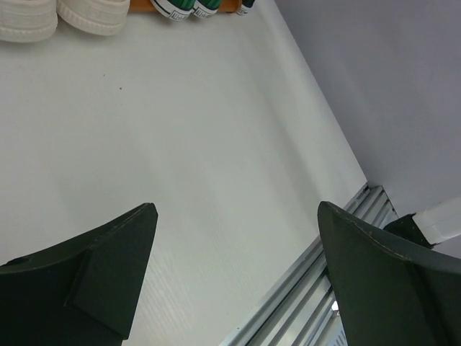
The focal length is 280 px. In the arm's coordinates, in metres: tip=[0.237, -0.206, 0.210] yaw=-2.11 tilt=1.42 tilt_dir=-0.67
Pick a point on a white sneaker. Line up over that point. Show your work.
White sneaker: pixel (98, 17)
Spot straight below the gripper: (117, 265)
Error right in the picture ≈ -0.091 m
Error up in the picture ≈ 0.244 m
Picture right, in the arm's axes = (cos(yaw), sin(yaw)) = (cos(-2.11), sin(-2.11)) = (-0.513, -0.858)
Picture up, in the arm's axes = (-sin(yaw), cos(yaw)) = (0.858, -0.513)
Move = error right × picture right + error up × picture up = -0.091 × (-0.513, -0.858) + 0.244 × (0.858, -0.513) = (0.256, -0.047) m
Target = tip + move = (0.237, -0.206) + (0.256, -0.047) = (0.493, -0.253) m
Length of the move = √(0.256² + (-0.047)²) = 0.260 m
Already lined up (within 0.02 m)? 0.260 ≥ 0.02, so no
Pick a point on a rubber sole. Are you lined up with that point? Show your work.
Rubber sole: pixel (175, 14)
Spot straight below the gripper: (117, 265)
Error right in the picture ≈ -0.003 m
Error up in the picture ≈ 0.350 m
Picture right, in the arm's axes = (cos(yaw), sin(yaw)) = (cos(-2.11), sin(-2.11)) = (-0.513, -0.858)
Picture up, in the arm's axes = (-sin(yaw), cos(yaw)) = (0.858, -0.513)
Move = error right × picture right + error up × picture up = -0.003 × (-0.513, -0.858) + 0.350 × (0.858, -0.513) = (0.302, -0.177) m
Target = tip + move = (0.237, -0.206) + (0.302, -0.177) = (0.539, -0.383) m
Length of the move = √(0.302² + (-0.177)²) = 0.350 m
Lined up (within 0.02 m)? 0.350 ≥ 0.02, so no
